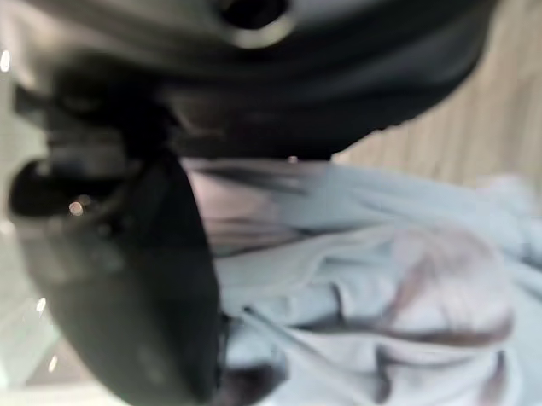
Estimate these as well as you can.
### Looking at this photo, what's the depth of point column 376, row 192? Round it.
13 cm

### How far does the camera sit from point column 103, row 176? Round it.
7 cm

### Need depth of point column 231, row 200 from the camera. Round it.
12 cm

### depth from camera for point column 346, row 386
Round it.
12 cm

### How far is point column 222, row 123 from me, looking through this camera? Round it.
9 cm

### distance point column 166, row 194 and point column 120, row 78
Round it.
3 cm

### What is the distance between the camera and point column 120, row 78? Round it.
7 cm

